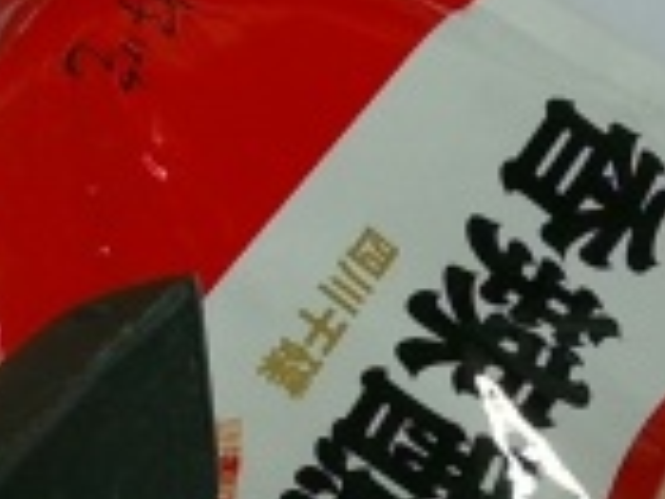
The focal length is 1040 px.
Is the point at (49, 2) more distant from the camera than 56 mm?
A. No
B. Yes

B

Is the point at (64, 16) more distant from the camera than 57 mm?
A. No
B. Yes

B

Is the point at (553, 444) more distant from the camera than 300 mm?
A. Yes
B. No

B

